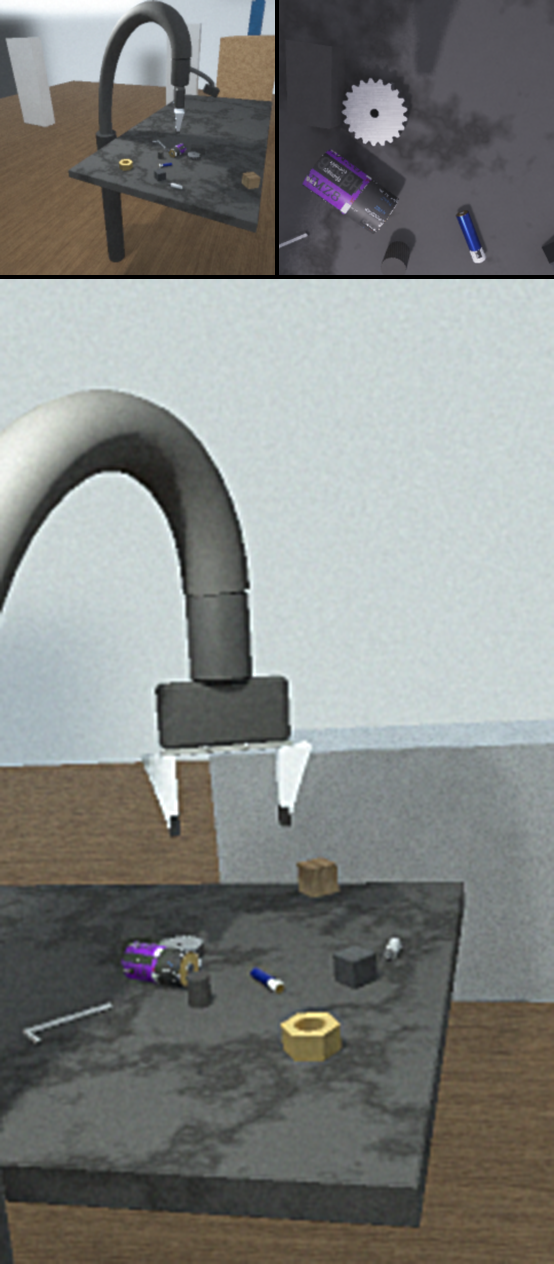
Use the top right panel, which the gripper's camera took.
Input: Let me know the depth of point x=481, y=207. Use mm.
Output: 245 millimetres
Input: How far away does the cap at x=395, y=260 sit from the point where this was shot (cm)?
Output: 23.3 centimetres
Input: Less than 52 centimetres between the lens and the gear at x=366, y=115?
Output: yes
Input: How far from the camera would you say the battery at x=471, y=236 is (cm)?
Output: 23.9 centimetres
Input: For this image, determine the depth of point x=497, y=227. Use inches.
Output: 9.7 inches
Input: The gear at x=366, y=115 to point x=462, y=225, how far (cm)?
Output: 10.7 centimetres
